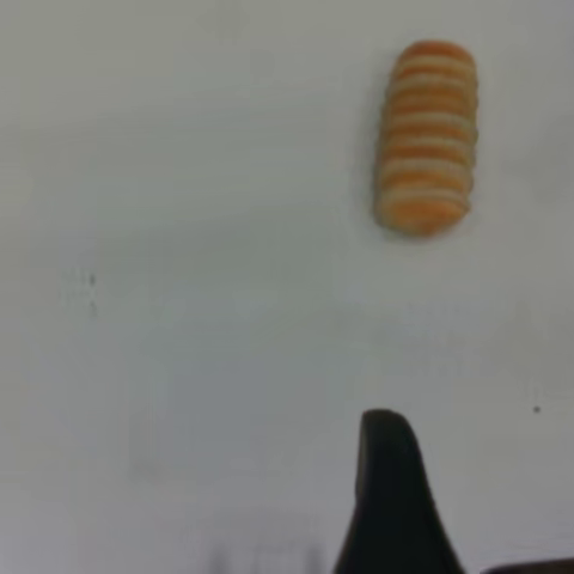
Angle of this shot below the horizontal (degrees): 69°
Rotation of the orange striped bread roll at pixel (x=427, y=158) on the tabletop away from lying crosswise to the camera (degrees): 83°
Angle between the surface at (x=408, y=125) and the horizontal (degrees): 25°
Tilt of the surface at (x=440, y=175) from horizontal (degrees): 9°
